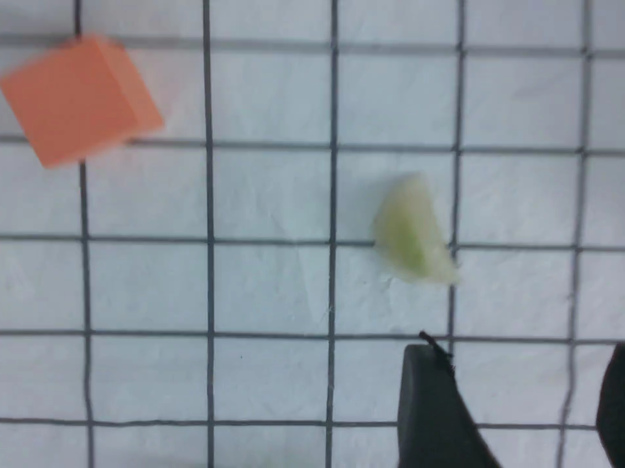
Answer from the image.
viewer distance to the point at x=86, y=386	23.3 centimeters
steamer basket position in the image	Not in the image
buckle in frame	False
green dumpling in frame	True
